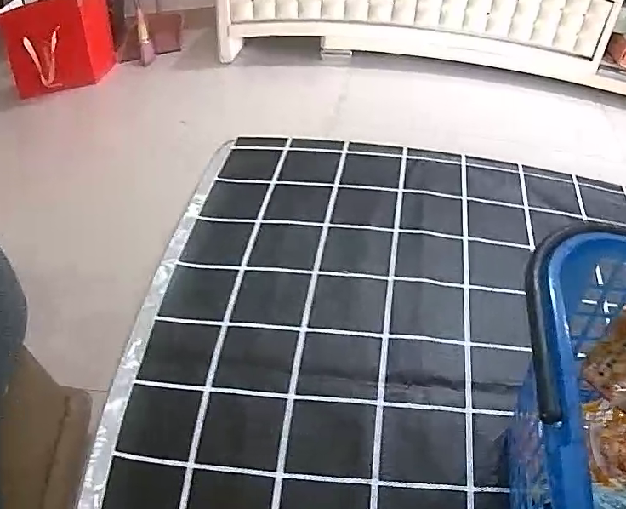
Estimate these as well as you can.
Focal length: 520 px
<question>Nearer to camera: the point at [139, 232], or the point at [384, 26]?</question>
<answer>That would be the point at [139, 232].</answer>
<question>Where along the depth axis is the point at [192, 433], counting from the camera in cm?</question>
<answer>The camera is 27.5 centimeters from the point at [192, 433].</answer>
<question>Tell which is farther away: the point at [432, 265] or the point at [22, 267].</question>
<answer>That's the point at [22, 267].</answer>
<question>How far back from the lens is the point at [155, 346] in cm?</question>
<answer>Its depth is about 31.8 centimeters.</answer>
<question>Tell me the distance from the camera to the point at [450, 368]. Use cm.</question>
<answer>The camera is 29.3 centimeters from the point at [450, 368].</answer>
<question>The point at [450, 368] and the point at [432, 265]: distance in cm?</question>
<answer>About 8.3 centimeters apart.</answer>
<question>So how far is the point at [192, 433] from the point at [22, 267] in cm?</question>
<answer>It comes to 97.3 centimeters.</answer>
